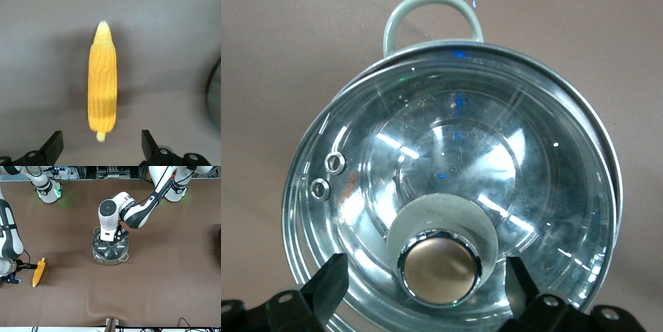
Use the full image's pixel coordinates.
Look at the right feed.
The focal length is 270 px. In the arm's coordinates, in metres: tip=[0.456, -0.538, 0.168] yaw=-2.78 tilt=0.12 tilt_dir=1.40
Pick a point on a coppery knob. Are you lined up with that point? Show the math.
Coppery knob: pixel (440, 266)
Going straight down, the gripper lands at: (427, 270)
Gap right in the picture ≈ 0.011 m
Gap up in the picture ≈ 0.020 m
Picture right, in the arm's axes = (cos(yaw), sin(yaw)) = (cos(-2.78), sin(-2.78)) = (-0.935, -0.354)
Picture up, in the arm's axes = (-sin(yaw), cos(yaw)) = (0.354, -0.935)
Move = gap right × picture right + gap up × picture up = 0.011 × (-0.935, -0.354) + 0.020 × (0.354, -0.935) = (-0.003, -0.023) m
New position = tip + move = (0.456, -0.538) + (-0.003, -0.023) = (0.453, -0.561) m
Length of the move = √((-0.003)² + (-0.023)²) = 0.023 m
Lined up (within 0.02 m)? 0.023 ≥ 0.02, so no
